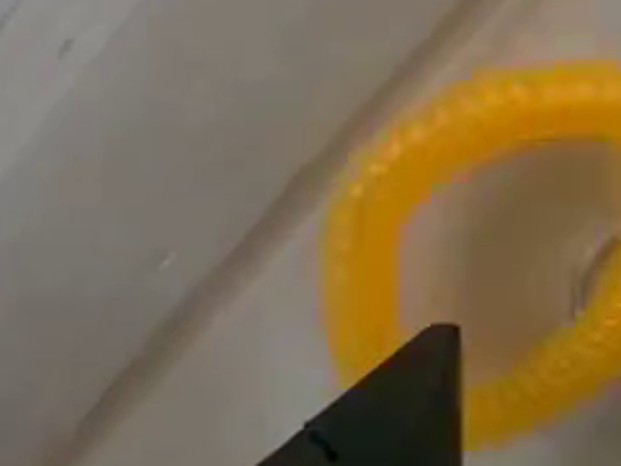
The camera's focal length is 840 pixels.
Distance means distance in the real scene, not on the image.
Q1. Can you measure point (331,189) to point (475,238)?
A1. About 2.4 cm

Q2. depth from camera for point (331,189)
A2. About 13.4 cm

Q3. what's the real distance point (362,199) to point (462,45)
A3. About 2.8 cm

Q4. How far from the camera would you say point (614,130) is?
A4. About 11.4 cm

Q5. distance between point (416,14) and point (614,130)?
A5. About 3.4 cm

